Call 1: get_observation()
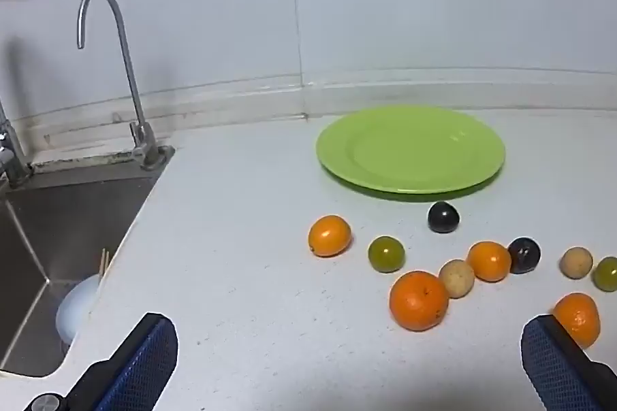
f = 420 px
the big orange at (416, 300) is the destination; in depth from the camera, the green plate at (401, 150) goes closer
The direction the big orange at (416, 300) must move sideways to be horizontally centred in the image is left.
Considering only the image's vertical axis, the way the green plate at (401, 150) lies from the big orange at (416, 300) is up.
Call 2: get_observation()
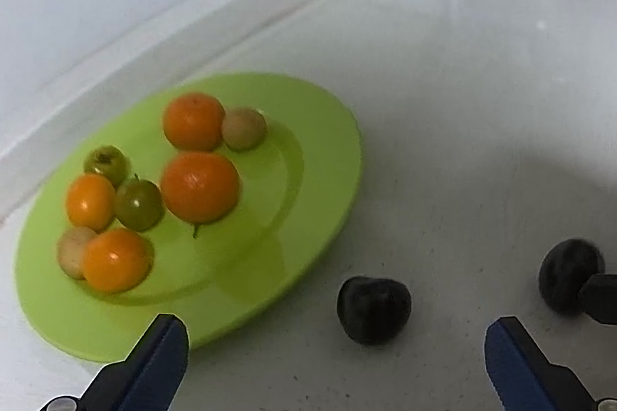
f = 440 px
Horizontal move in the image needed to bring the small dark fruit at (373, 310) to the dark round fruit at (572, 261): right.
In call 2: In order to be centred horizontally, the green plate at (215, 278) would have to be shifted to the right.
